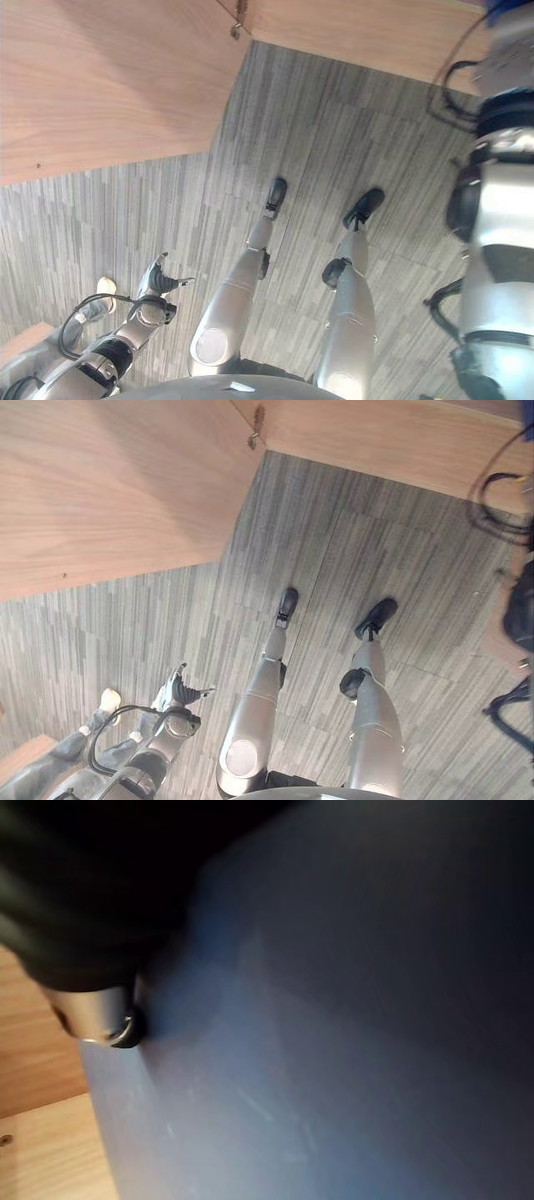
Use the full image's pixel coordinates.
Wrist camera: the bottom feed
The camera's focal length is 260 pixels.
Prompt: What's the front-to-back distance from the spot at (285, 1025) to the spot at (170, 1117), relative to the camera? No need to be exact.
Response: Approximately 2 inches.

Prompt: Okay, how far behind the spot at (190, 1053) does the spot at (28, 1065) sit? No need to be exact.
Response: 8 inches farther.

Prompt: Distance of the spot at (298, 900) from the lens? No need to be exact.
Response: 2 inches, roughly.

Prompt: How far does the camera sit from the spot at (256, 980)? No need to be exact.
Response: It's roughly 2 inches from the lens.

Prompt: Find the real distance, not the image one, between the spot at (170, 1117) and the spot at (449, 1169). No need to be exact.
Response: ~3 inches

